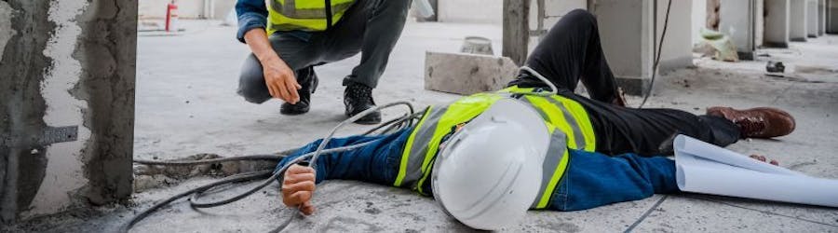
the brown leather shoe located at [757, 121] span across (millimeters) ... 96
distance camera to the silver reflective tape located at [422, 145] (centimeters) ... 198
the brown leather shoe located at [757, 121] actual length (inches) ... 11
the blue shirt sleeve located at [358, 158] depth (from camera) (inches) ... 85
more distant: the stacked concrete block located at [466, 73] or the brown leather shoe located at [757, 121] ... stacked concrete block
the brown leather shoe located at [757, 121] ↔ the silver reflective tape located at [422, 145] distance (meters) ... 1.27
